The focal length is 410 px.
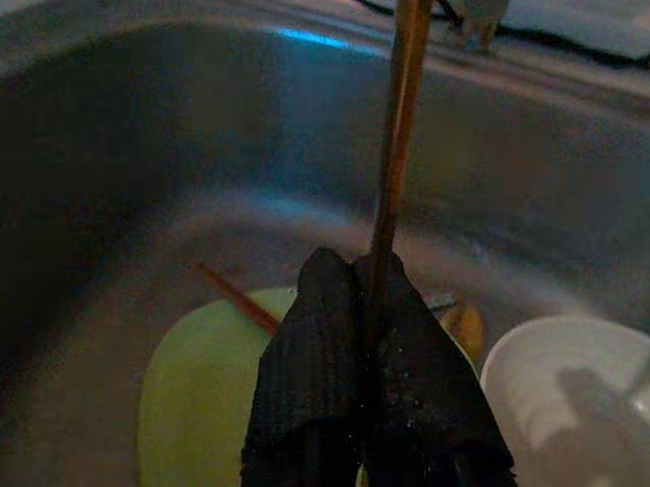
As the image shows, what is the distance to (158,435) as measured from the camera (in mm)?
245

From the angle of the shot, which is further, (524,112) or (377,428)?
(524,112)

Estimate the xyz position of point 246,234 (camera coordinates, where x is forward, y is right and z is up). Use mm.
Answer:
(345, -65, 4)

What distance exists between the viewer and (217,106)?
0.30 meters

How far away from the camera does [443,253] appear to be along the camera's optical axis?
0.37 m

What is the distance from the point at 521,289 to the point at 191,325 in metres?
0.28

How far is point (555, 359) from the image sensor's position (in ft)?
0.94

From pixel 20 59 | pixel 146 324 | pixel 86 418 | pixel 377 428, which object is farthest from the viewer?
pixel 146 324

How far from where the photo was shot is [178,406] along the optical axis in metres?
0.26

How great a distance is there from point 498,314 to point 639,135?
16.7 cm

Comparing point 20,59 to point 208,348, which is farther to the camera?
point 208,348

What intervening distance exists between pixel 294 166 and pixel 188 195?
0.292 ft

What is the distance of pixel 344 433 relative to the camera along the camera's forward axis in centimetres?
5.7

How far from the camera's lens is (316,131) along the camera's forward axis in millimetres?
322

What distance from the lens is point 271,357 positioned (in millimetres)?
64

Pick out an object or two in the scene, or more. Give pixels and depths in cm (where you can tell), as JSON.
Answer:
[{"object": "white bowl", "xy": [569, 376], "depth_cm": 28.0}, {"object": "brown chopstick", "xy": [402, 121]}, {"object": "green plate", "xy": [194, 396], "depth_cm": 26.1}]

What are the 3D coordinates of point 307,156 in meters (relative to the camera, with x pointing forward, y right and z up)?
(0.336, -0.013, 0.069)

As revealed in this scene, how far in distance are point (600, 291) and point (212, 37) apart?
35.9 centimetres
